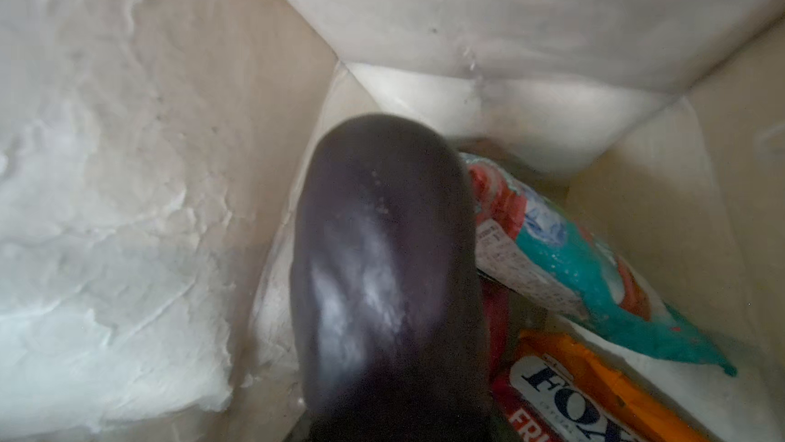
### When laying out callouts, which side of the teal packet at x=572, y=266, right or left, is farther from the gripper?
right

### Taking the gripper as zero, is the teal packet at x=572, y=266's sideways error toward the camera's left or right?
right

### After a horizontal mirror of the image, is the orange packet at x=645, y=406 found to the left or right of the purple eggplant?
left

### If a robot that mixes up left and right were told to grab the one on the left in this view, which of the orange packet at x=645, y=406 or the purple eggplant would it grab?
the orange packet

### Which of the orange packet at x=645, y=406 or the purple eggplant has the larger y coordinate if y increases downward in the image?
the orange packet

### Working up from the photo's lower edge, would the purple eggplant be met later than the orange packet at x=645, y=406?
yes

